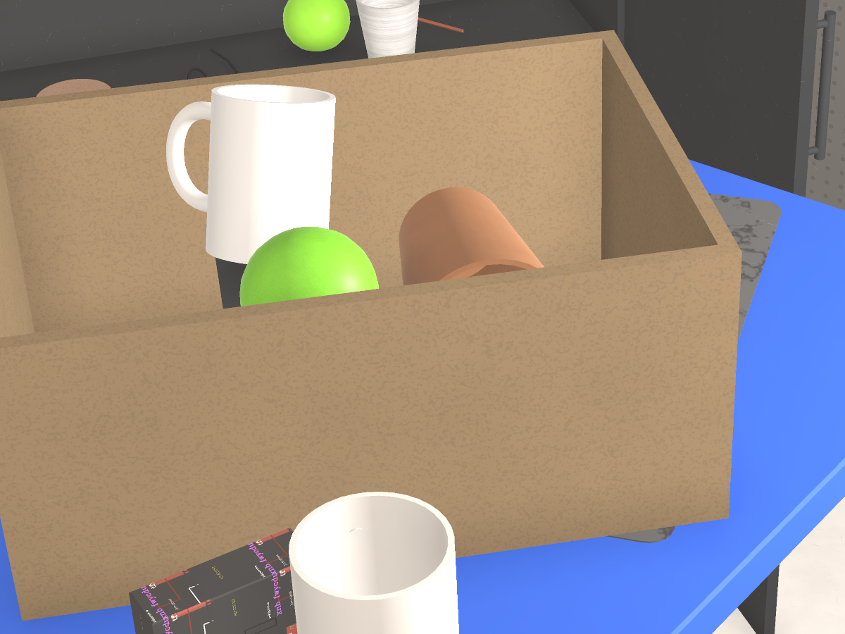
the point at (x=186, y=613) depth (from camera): 93.2 centimetres
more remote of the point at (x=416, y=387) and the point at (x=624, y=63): the point at (x=624, y=63)
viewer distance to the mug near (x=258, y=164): 106.1 centimetres
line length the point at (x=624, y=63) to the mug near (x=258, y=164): 23.7 centimetres
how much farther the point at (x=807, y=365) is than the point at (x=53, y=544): 18.2 centimetres
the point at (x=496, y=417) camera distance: 101.1 centimetres
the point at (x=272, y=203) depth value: 106.6 centimetres
